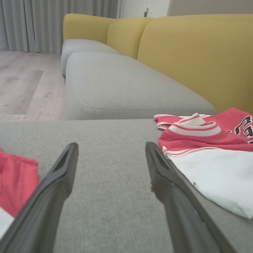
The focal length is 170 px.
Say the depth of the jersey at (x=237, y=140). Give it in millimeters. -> 283
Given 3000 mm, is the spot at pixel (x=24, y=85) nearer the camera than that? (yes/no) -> Yes
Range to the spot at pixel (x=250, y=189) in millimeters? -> 205
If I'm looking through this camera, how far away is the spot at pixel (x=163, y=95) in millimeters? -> 646
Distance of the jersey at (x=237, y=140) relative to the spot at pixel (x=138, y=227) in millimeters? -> 216
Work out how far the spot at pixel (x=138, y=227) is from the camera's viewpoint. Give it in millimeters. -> 163
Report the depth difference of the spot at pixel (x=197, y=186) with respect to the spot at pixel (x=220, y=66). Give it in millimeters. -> -523
